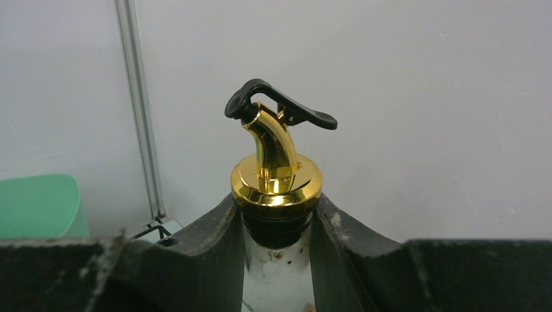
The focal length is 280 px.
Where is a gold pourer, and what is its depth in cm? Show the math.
Position in the image: (276, 177)
Endpoints: (257, 217), (286, 95)
Span in pixels = √((286 - 257)² + (217 - 95)²) = 125 px
Real span ≈ 4.4 cm
Distance = focal length × real span / span in pixels = 280 × 4.4 / 125 = 9.9 cm
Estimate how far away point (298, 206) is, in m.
0.097
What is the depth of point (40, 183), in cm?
46.0
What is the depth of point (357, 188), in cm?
32.7
